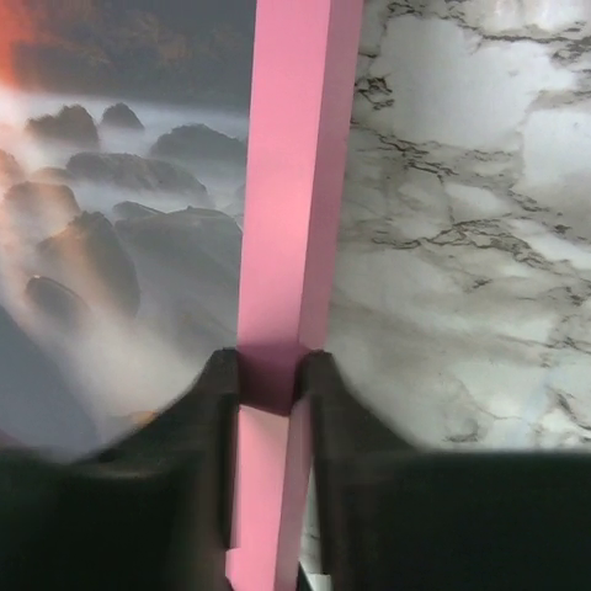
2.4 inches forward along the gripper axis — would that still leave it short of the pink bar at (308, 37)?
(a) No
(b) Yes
a
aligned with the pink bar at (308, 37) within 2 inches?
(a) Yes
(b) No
b
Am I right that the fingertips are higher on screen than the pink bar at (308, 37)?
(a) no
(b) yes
a
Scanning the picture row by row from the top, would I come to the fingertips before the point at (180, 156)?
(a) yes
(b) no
b
